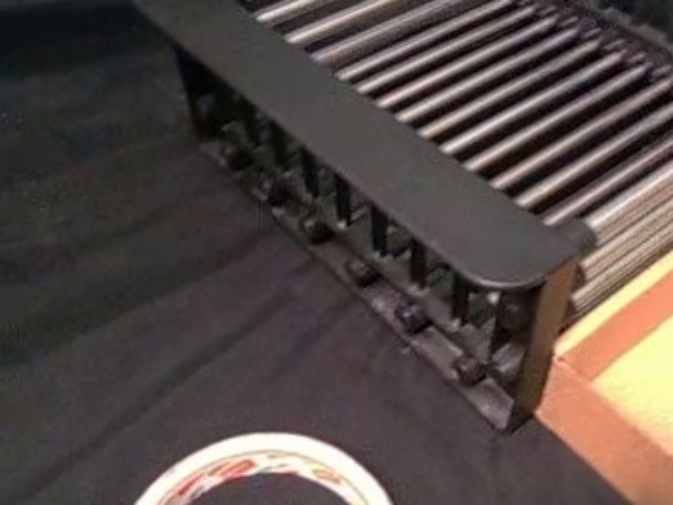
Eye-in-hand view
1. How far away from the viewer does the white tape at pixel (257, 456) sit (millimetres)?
252 millimetres
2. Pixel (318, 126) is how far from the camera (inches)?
9.7 inches
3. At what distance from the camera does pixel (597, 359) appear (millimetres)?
258 millimetres
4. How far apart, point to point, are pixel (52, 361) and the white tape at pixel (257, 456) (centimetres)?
9.9 centimetres
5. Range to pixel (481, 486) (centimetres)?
24.5 centimetres
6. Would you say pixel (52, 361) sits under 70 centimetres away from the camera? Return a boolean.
true
